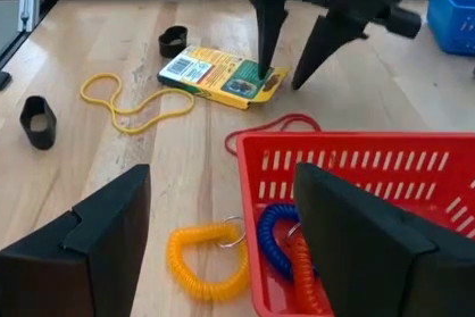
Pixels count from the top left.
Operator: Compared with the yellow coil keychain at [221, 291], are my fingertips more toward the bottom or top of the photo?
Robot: top
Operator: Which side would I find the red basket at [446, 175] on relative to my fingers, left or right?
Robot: right
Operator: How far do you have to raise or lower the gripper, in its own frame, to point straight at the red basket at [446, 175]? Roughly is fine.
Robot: down: 64 mm
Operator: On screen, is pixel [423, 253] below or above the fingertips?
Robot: below
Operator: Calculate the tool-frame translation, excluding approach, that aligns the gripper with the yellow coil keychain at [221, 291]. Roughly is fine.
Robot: right: 9 mm, down: 110 mm
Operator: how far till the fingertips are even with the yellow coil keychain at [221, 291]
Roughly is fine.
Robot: 63 mm
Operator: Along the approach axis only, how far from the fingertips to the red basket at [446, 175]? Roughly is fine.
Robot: 112 mm
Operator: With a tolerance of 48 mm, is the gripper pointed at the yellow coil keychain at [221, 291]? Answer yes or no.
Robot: no
